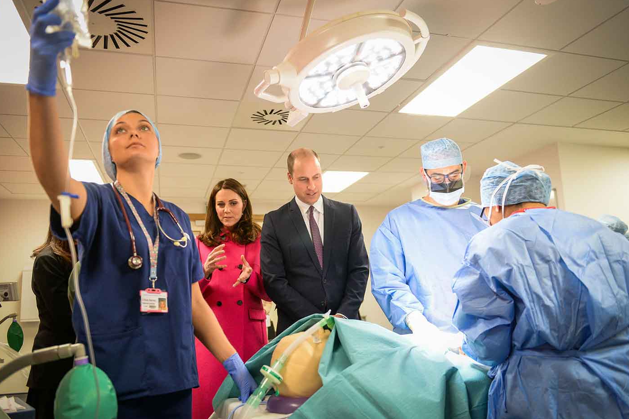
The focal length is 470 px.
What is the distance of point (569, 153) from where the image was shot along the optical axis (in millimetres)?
5719

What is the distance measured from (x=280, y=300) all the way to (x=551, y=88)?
3450 millimetres

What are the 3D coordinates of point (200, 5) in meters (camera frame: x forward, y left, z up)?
(2.80, 0.68, 1.22)

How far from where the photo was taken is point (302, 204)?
233cm

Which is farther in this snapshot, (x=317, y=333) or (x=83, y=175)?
(x=83, y=175)

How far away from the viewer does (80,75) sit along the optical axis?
11.7 feet

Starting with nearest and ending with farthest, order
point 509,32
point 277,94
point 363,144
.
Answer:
point 509,32 < point 277,94 < point 363,144

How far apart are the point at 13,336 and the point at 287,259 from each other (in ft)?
5.66

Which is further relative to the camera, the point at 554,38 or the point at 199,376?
the point at 554,38

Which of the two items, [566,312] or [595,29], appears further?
[595,29]

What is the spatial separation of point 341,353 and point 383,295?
2.51 ft

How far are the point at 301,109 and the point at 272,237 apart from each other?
2.35 feet

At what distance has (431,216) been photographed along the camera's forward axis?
226 cm

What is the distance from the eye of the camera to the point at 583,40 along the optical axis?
11.2ft

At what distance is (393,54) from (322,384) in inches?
44.9

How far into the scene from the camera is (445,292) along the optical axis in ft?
6.69

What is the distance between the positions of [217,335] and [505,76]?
3.51 metres

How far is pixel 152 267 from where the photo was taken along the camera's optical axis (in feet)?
3.88

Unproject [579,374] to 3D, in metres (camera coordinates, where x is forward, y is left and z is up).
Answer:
(1.30, -0.74, -0.46)

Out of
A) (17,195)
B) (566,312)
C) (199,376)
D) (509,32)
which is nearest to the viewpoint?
(566,312)

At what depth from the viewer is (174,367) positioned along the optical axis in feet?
3.82

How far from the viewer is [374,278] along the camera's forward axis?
2172 millimetres

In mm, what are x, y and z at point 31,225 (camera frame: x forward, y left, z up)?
(7620, 4568, -256)
